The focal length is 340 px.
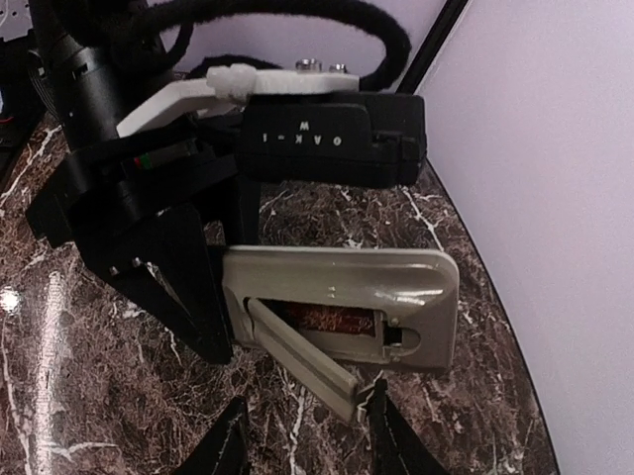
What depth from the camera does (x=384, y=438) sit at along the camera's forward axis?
7.3 cm

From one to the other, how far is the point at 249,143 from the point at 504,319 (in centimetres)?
51.0

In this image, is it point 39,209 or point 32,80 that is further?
point 32,80

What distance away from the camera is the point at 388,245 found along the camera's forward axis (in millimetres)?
461

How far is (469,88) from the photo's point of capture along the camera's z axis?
0.580 m

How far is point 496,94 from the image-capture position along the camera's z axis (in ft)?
1.693

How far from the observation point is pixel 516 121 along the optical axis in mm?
480

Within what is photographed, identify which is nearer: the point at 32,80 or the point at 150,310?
the point at 150,310

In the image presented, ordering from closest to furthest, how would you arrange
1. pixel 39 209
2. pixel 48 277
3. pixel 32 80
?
pixel 39 209
pixel 48 277
pixel 32 80

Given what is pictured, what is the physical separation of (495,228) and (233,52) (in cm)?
59.5

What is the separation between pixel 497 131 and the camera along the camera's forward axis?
1.706ft

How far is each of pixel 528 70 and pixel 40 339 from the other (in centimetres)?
75.9

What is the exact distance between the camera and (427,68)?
2.284ft

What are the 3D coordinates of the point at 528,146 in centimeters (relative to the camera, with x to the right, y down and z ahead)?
(36.1, -14.9, 46.1)

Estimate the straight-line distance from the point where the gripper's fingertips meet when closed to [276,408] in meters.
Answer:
0.218

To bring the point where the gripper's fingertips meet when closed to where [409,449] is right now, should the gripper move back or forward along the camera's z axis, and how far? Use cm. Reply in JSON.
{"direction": "back", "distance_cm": 3.1}

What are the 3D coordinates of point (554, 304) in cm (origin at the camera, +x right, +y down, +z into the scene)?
(36.9, 9.9, 41.0)

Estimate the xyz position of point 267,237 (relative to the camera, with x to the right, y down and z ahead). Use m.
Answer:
(-0.047, 0.000, 0.400)

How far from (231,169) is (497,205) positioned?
0.533 m

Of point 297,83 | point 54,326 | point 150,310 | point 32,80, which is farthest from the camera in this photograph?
point 32,80

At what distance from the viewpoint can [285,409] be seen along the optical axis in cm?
28.6

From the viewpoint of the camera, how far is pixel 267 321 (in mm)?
120

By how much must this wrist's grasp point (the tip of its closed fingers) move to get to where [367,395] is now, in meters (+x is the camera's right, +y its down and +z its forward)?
(0.018, -0.004, 0.000)

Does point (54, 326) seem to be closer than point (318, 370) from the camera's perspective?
No

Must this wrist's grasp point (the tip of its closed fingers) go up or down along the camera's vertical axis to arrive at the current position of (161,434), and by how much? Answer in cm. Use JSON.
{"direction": "down", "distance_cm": 11.3}

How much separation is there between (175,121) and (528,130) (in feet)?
1.826

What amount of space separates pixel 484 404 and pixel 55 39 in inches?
19.91
